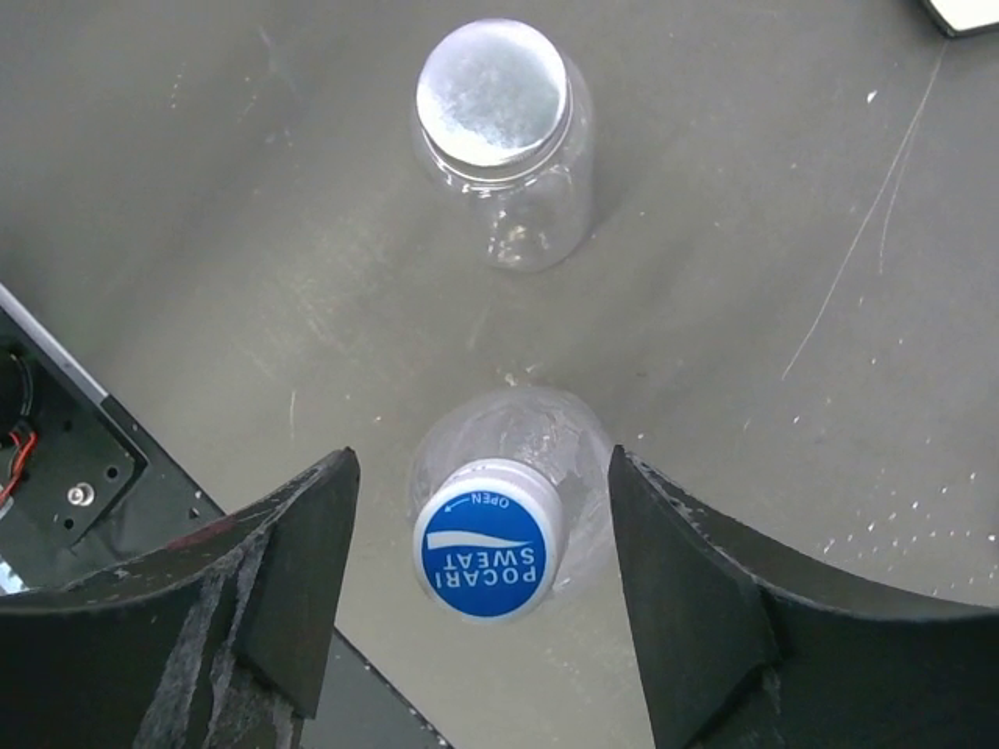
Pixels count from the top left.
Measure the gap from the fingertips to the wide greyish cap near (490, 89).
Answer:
130 mm
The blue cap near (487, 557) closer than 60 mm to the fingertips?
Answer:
yes
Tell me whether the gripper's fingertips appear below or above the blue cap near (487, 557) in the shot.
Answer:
above
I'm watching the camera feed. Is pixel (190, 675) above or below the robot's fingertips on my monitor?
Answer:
below
